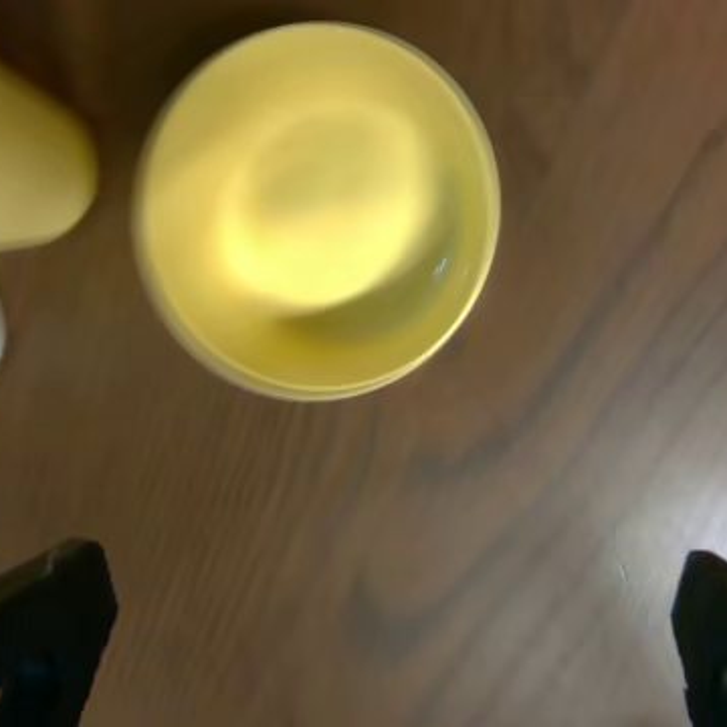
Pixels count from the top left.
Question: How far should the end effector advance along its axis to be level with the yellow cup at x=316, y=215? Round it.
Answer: 7 inches

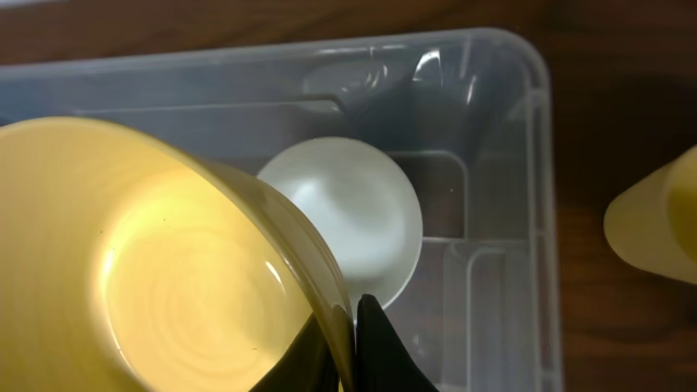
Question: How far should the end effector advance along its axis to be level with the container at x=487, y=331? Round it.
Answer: 5 inches

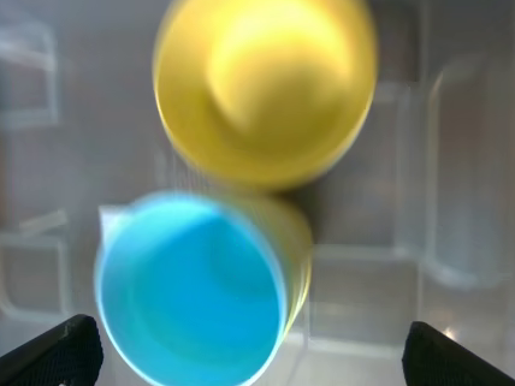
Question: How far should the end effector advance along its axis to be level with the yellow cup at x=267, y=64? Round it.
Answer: 7 inches

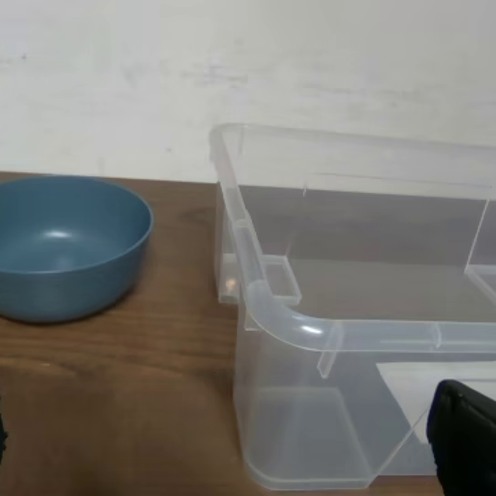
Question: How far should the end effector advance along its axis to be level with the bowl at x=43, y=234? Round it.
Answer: 12 inches

